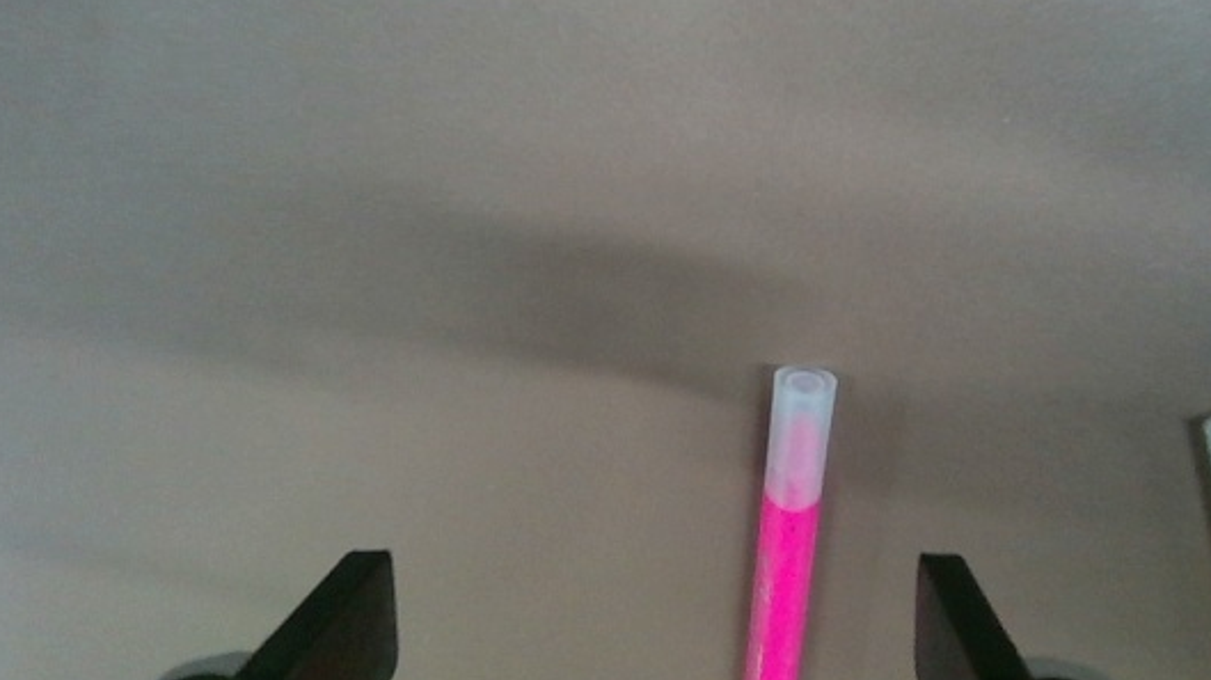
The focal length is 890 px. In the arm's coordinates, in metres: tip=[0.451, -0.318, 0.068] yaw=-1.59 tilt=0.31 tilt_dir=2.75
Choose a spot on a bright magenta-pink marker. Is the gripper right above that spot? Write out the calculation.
Bright magenta-pink marker: pixel (804, 392)
Going straight down, the gripper lands at: (700, 425)
Gap right in the image ≈ 0.026 m
Gap up in the image ≈ 0.012 m
Image right, in the arm's axes = (cos(yaw), sin(yaw)) = (cos(-1.59), sin(-1.59)) = (-0.019, -1.000)
Image up, in the arm's axes = (-sin(yaw), cos(yaw)) = (1.000, -0.019)
Move = gap right × image right + gap up × image up = 0.026 × (-0.019, -1.000) + 0.012 × (1.000, -0.019) = (0.012, -0.026) m
New position = tip + move = (0.451, -0.318) + (0.012, -0.026) = (0.463, -0.344) m
Length of the move = √(0.012² + (-0.026)²) = 0.029 m
Lined up (within 0.02 m)? 0.029 ≥ 0.02, so no
